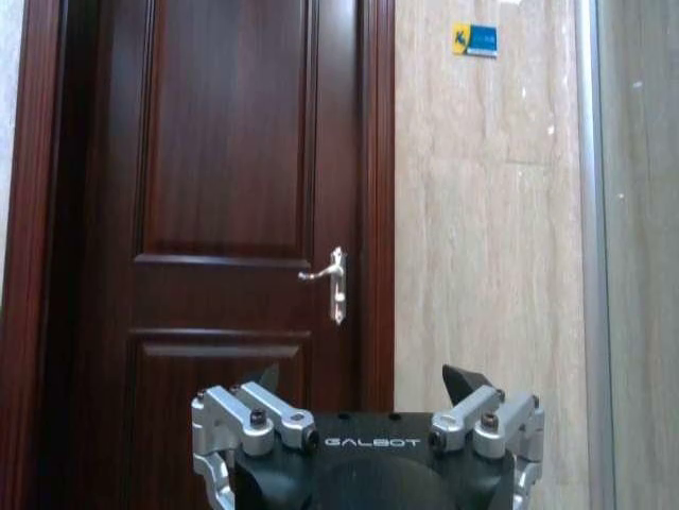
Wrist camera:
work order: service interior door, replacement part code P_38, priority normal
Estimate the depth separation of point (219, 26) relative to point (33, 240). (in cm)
Close to 18.9 cm.
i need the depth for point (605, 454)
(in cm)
Its depth is about 83.1 cm.
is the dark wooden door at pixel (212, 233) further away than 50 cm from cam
Yes
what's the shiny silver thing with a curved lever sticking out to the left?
it's a door handle.
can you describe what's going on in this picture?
a dark reddish-brown paneled door is closed, next to a beige wall with a streaky stone-like pattern and a small blue and yellow sign. a black and silver gripper pokes up from the bottom of the view.
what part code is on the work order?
it's P_38
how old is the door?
i can't tell how old it is from a photo.
